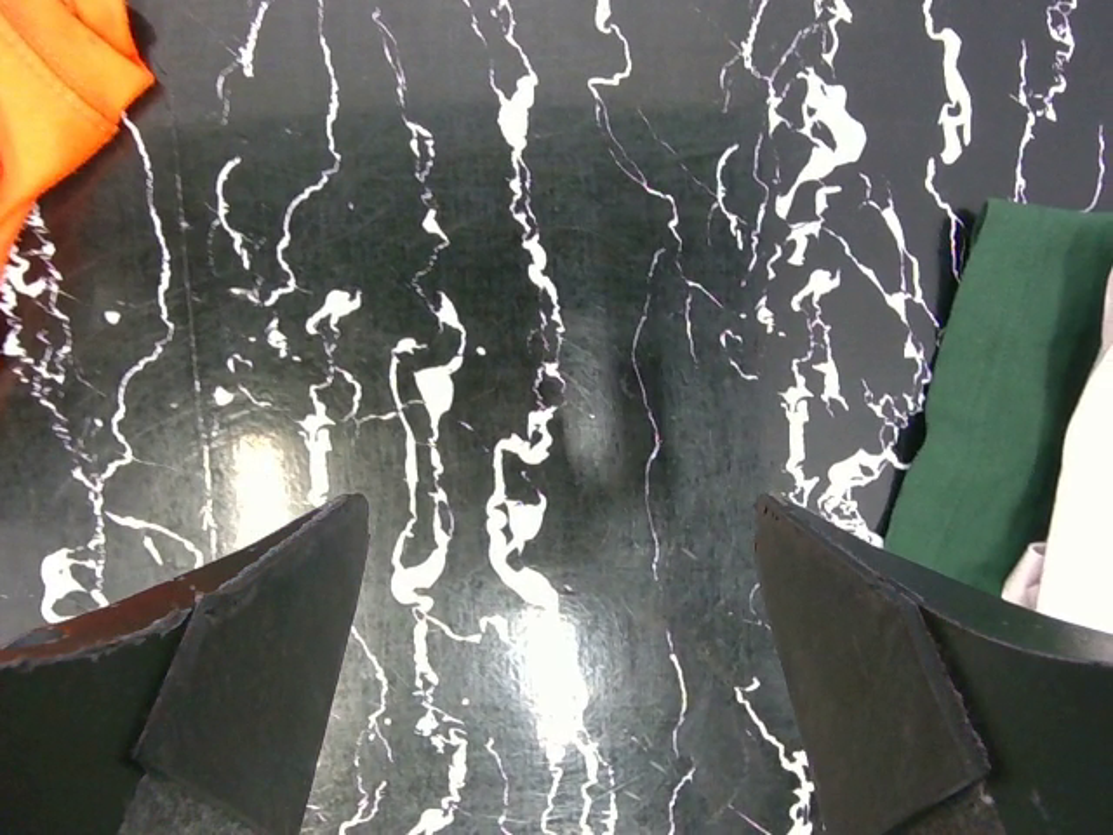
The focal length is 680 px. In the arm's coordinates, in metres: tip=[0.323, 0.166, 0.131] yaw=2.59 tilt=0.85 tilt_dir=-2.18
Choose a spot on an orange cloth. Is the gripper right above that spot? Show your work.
Orange cloth: at (72, 65)
Where the gripper would land: (540, 466)
Error right in the image ≈ -0.161 m
Error up in the image ≈ 0.143 m
Image right, in the arm's axes = (cos(yaw), sin(yaw)) = (cos(2.59), sin(2.59)) = (-0.852, 0.524)
Image up, in the arm's axes = (-sin(yaw), cos(yaw)) = (-0.524, -0.852)
Move = error right × image right + error up × image up = -0.161 × (-0.852, 0.524) + 0.143 × (-0.524, -0.852) = (0.062, -0.206) m
Target = tip + move = (0.323, 0.166) + (0.062, -0.206) = (0.385, -0.040) m
Distance to move = √(0.062² + (-0.206)²) = 0.215 m
Lined up (within 0.02 m)? 0.215 ≥ 0.02, so no
